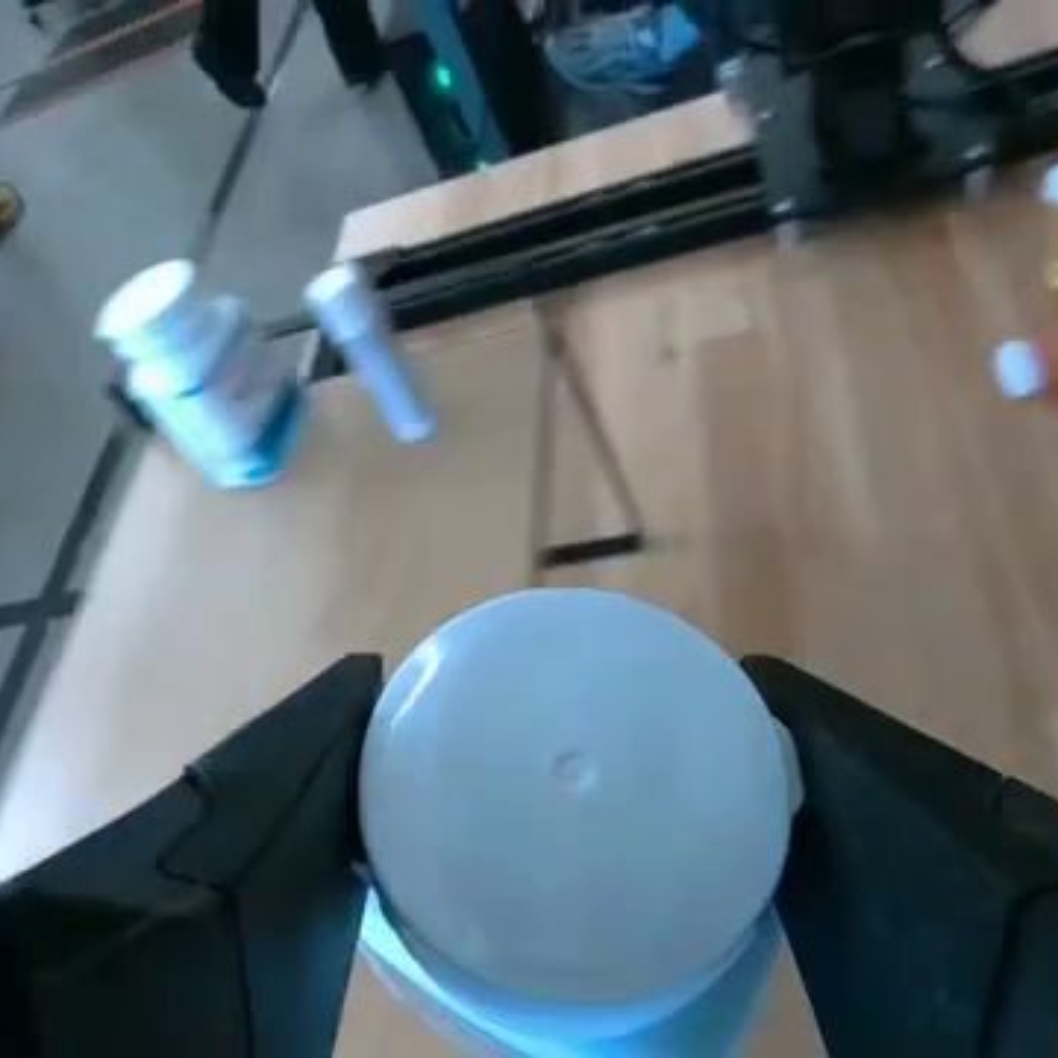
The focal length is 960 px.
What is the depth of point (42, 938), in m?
0.037
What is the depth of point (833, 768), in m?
0.081
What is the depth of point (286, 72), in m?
3.749
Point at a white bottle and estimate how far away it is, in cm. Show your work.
Position in the image: (213, 386)
Endpoints: (121, 287), (285, 451)
Size in pixels = √((285 − 121)² + (451 − 287)²) = 232 px
Real size ≈ 8.7 cm
Distance = focal length × real size ÷ size in pixels = 960 × 8.7 ÷ 232 = 36.0 cm
